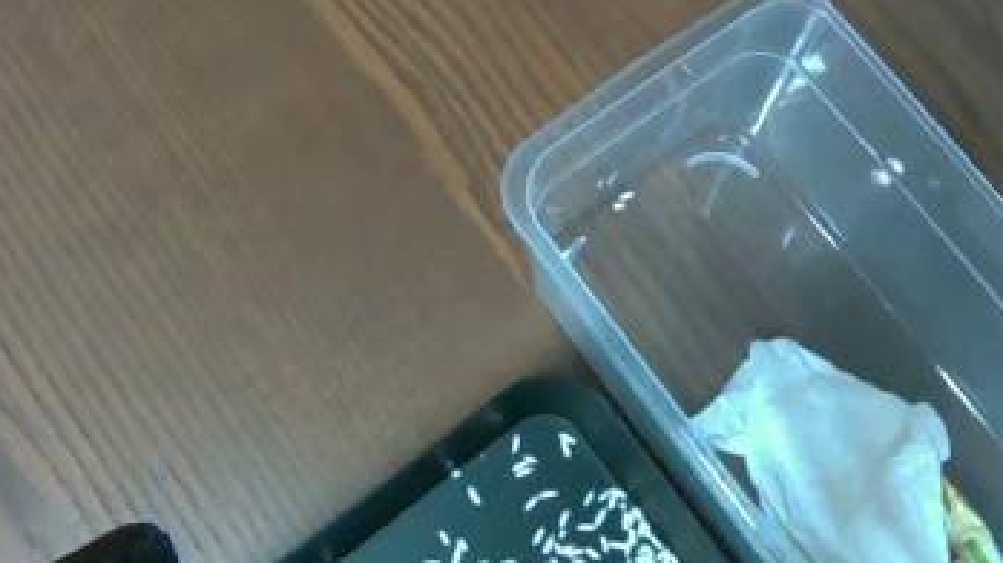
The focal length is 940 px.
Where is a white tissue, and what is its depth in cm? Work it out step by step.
Position in the image: (843, 449)
Edge pixels: (782, 547), (947, 437)
Size in the image = √((947 − 782)² + (547 − 437)²) = 198 px
Actual size ≈ 7.5 cm
Depth = focal length × actual size / size in the image = 940 × 7.5 / 198 = 35.6 cm
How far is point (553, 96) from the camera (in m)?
0.407
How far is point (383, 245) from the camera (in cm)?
37.7
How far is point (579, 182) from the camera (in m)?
0.342
